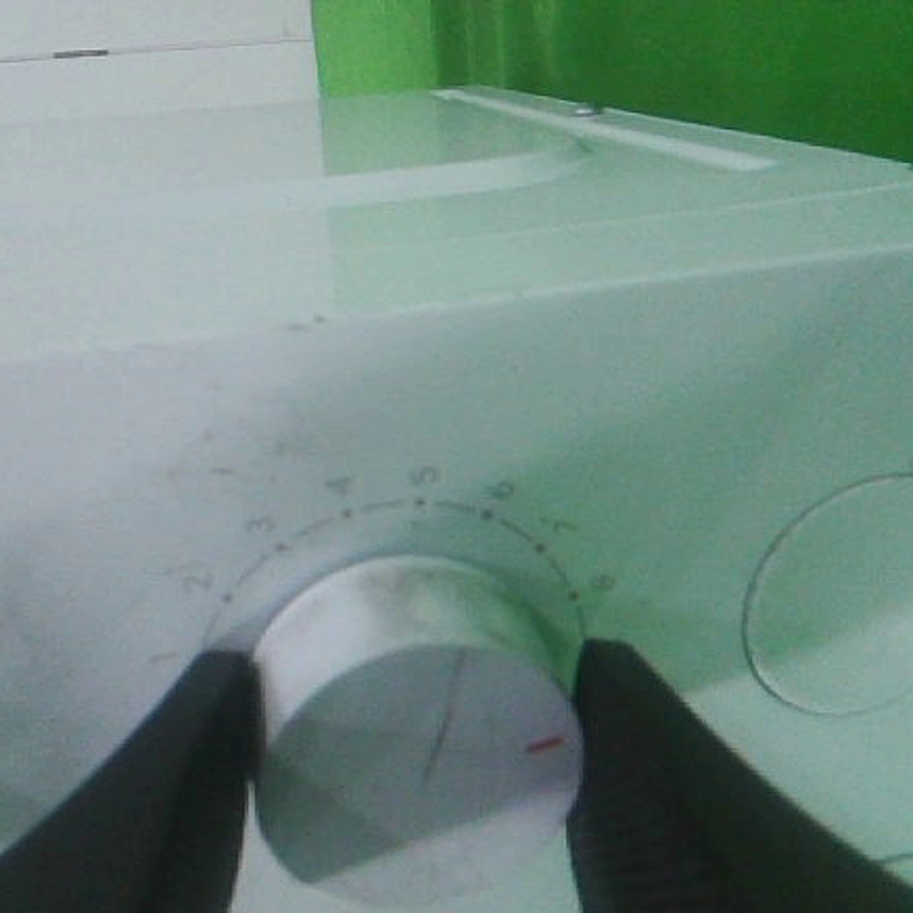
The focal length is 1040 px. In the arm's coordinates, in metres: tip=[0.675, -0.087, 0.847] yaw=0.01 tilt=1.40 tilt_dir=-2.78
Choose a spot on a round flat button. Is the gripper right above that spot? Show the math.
Round flat button: at (868, 592)
Going straight down, the gripper lands at: (399, 733)
Offset right in the image ≈ -0.009 m (measured parallel to the ground, though from here the point appears right of the landing spot)
Offset up in the image ≈ 0.003 m
Image right, in the arm's axes = (cos(yaw), sin(yaw)) = (cos(0.01), sin(0.01)) = (1.000, 0.010)
Image up, in the arm's axes = (-sin(yaw), cos(yaw)) = (-0.010, 1.000)
Move = offset right × image right + offset up × image up = -0.009 × (1.000, 0.010) + 0.003 × (-0.010, 1.000) = (-0.009, 0.003) m
New position = tip + move = (0.675, -0.087) + (-0.009, 0.003) = (0.666, -0.084) m
Distance to move = √((-0.009)² + 0.003²) = 0.009 m
Lined up (within 0.02 m)? 0.009 < 0.02, so yes
